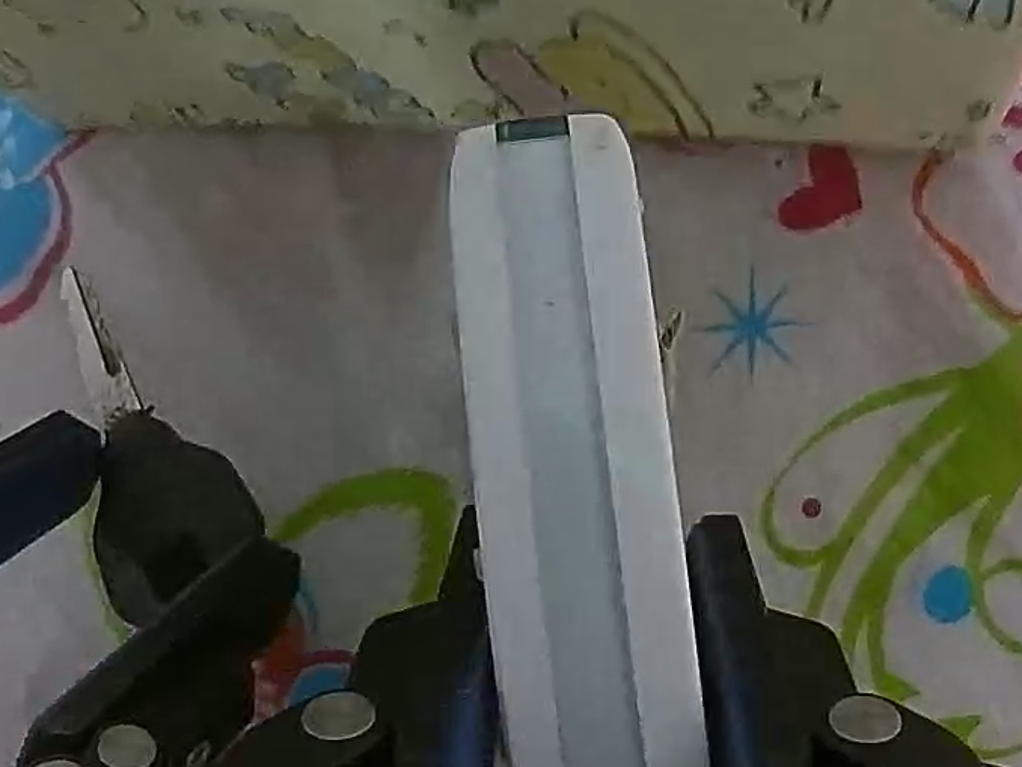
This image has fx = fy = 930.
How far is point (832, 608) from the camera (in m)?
0.137
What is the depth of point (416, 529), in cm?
14.9
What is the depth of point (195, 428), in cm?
16.0
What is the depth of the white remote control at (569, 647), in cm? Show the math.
Real size ≈ 2.0 cm
Edge pixels: (491, 658), (693, 631)
Size in the image = √((693 − 491)² + (658 − 631)²) = 204 px
Depth = focal length × real size / size in the image = 930 × 2.0 / 204 = 9.1 cm
